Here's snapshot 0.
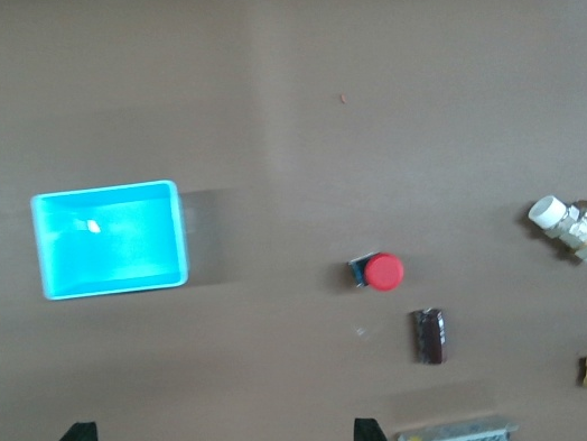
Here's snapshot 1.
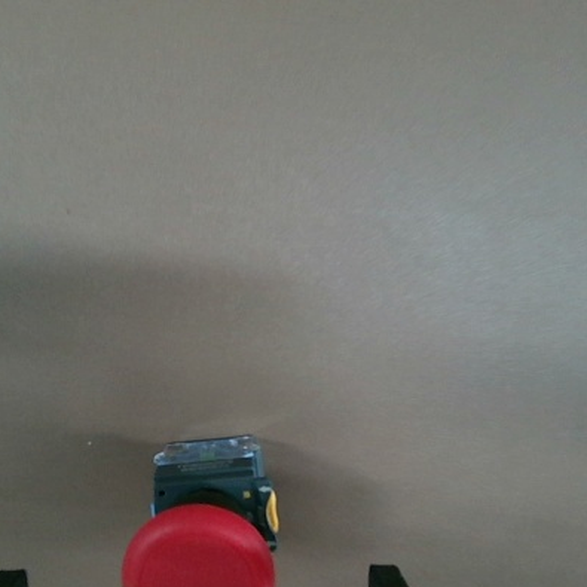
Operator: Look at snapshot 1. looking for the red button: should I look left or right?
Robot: left
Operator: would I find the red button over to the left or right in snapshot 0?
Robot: right
